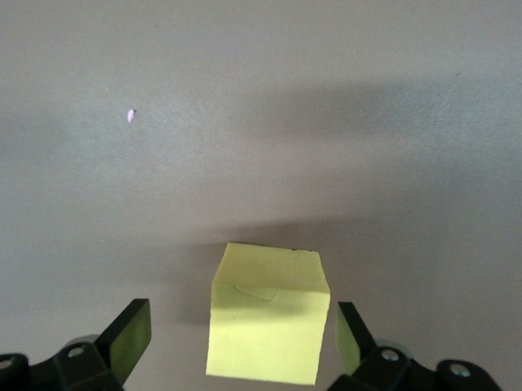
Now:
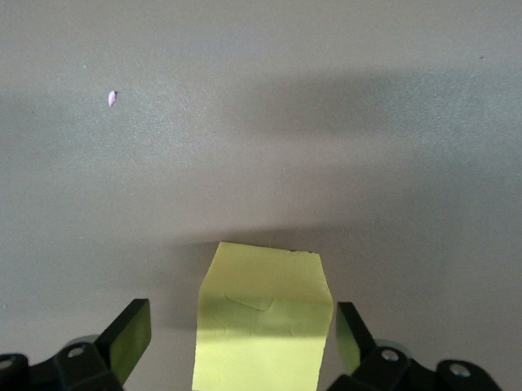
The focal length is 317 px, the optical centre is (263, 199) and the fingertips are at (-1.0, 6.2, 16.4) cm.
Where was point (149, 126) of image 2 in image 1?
[164, 140]
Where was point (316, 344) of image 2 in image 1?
[316, 330]
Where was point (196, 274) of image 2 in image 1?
[208, 272]
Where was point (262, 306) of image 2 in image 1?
[267, 296]
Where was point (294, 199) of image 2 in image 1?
[294, 202]
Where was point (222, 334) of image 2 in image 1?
[232, 323]
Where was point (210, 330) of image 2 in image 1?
[222, 319]
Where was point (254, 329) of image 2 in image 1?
[261, 318]
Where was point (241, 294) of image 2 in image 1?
[249, 287]
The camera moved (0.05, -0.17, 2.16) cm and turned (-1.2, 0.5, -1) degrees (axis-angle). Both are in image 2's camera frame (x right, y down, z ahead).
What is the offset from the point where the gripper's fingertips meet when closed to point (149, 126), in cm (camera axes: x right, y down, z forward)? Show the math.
Same point in image 1: (164, 140)
Lens distortion: small
Corrected for the turn = (164, 140) rotated by (1.2, -0.5, 1) degrees = (162, 131)
Parallax in x = 162 − 149 = 13 px
Pixels from centre = 162 − 263 = -101 px
Depth = (focal length × move right − pixels from centre × move ahead) / parallax = (317 × 0.05 − (-101) × 2.16) / 13 = (15.85 − (-218.16)) / 13 = 234.01 / 13 = 18.0 cm
Right of the camera = (x − centre x) × depth / focal length = (149 − 263) × 18.0 / 317 = -6.5 cm
Down from the camera = (y − centre y) × depth / focal length = (126 − 199) × 18.0 / 317 = -4.1 cm
Offset = (right, down, depth) − fingertips = (-6.5, -4.1, 18.0) − (-1.0, 6.2, 16.4) = (-5.5, -10.3, 1.6) cm
Would the fingertips close on that exact spot? no
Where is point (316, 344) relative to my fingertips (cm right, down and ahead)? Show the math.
Same point in image 1: (316, 330)
Lens distortion: small
Corrected for the turn = (316, 330) rotated by (1.2, -0.5, 1) degrees = (311, 323)
Parallax in y = 323 − 344 = -21 px
Pixels from centre = 323 − 199 = 124 px
Depth = (focal length × move down − pixels from centre × move ahead) / parallax = (317 × (-0.17) − 124 × 2.16) / (-21) = (-53.89 − 267.84) / (-21) = -321.73 / (-21) = 15.3 cm
Right of the camera = (x − centre x) × depth / focal length = (316 − 263) × 15.3 / 317 = 2.6 cm
Down from the camera = (y − centre y) × depth / focal length = (344 − 199) × 15.3 / 317 = 7.0 cm
Offset = (right, down, depth) − fingertips = (2.6, 7.0, 15.3) − (-1.0, 6.2, 16.4) = (3.6, 0.8, -1.1) cm
Would the fingertips close on that exact spot? maybe
